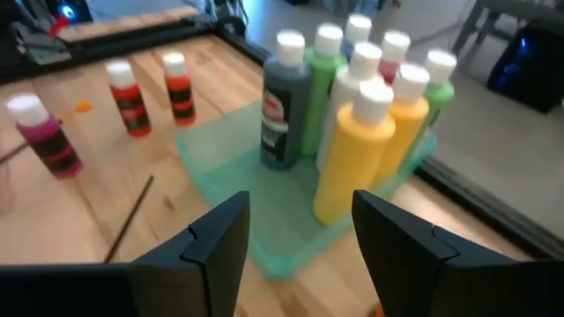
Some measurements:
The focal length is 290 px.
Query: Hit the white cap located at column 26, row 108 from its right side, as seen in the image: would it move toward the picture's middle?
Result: no
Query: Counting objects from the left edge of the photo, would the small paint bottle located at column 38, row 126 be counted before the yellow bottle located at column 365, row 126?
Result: yes
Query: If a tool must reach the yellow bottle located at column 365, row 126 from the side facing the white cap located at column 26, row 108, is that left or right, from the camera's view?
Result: left
